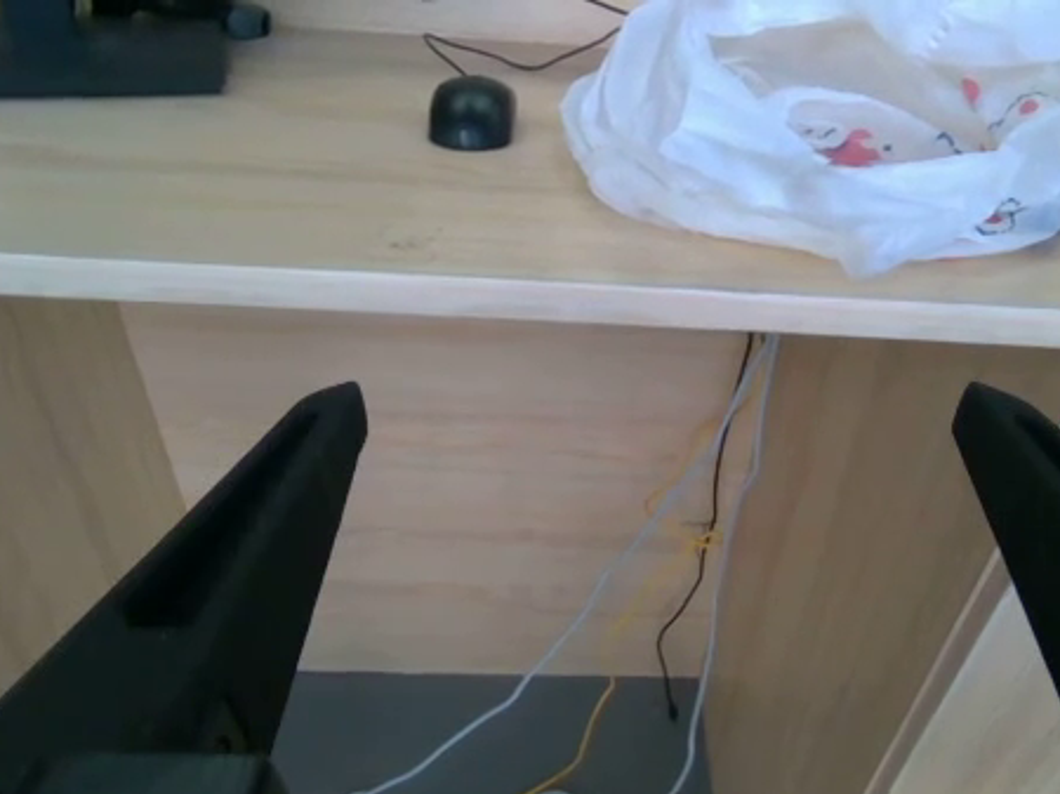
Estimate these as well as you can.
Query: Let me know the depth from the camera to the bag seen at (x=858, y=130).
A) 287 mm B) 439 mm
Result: B)
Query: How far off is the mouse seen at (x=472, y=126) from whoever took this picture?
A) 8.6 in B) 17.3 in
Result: B)
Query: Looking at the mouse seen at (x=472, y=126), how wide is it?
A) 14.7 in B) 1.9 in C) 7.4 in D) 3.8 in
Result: B)
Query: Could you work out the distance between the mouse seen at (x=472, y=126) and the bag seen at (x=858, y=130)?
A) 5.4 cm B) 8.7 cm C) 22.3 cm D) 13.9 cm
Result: C)
